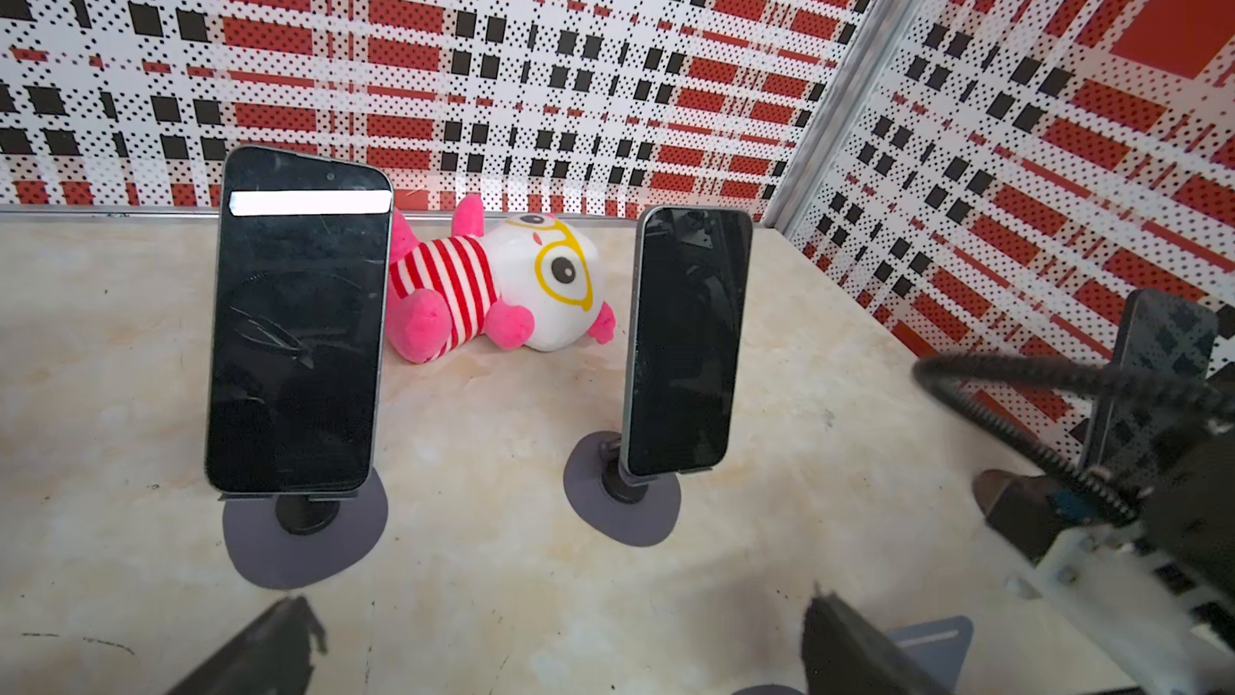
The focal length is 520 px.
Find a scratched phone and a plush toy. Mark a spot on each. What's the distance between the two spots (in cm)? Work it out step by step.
Scratched phone: pixel (294, 324), depth ≈ 23.8 cm
Plush toy: pixel (501, 286), depth ≈ 39.3 cm
Difference across the image ≈ 8.4 cm
Depth difference = 39.3 - 23.8 = 15.5 cm
Total distance = √(difference across the image² + depth difference²) = √(8.4² + 15.5²) = 17.6 cm
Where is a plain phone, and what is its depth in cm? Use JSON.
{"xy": [685, 340], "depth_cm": 29.4}
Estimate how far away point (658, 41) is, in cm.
57.9
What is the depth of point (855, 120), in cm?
69.6
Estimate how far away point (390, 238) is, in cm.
24.7
